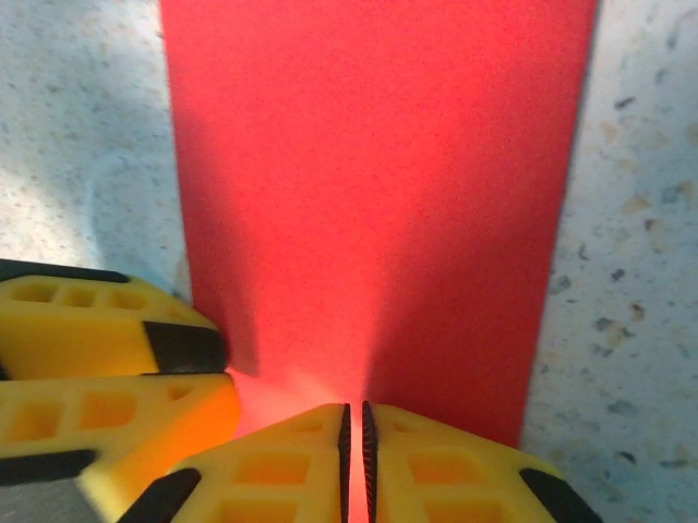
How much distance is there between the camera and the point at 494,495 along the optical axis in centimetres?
5.6

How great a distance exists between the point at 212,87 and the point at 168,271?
62 millimetres

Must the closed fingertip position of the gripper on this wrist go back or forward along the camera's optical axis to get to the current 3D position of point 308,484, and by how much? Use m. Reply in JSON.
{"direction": "back", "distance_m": 0.034}

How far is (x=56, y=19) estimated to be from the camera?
0.138 meters

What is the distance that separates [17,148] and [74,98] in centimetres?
7.2

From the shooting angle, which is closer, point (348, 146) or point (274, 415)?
point (348, 146)

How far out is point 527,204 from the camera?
2.53 inches

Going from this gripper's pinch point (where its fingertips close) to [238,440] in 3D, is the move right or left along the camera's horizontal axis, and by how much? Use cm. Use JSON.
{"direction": "left", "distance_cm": 2.0}

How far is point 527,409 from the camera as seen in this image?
73 millimetres

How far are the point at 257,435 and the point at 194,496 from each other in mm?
18

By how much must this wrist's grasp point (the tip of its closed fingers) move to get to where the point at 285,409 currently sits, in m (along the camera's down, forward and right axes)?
(0.004, 0.023, -0.019)

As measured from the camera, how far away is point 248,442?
0.071 m

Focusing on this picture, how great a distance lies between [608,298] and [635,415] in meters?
0.019

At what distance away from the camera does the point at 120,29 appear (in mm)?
118

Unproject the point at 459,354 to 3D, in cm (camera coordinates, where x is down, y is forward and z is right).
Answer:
(1.6, 7.8, 2.0)

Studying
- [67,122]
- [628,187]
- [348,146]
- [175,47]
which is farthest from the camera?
[67,122]

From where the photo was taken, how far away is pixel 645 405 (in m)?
0.062

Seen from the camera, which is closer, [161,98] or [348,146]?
[348,146]

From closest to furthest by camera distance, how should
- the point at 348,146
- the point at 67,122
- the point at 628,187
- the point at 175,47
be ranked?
the point at 628,187 → the point at 348,146 → the point at 175,47 → the point at 67,122

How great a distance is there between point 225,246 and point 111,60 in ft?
0.221

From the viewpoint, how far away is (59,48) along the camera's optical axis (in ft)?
0.466

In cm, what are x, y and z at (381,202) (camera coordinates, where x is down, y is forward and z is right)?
(-1.2, 8.0, 0.6)

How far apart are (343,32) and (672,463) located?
0.087 metres

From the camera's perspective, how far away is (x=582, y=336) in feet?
0.212

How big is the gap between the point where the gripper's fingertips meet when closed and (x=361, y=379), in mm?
10

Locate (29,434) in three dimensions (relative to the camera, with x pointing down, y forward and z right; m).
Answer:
(0.032, 0.081, -0.062)
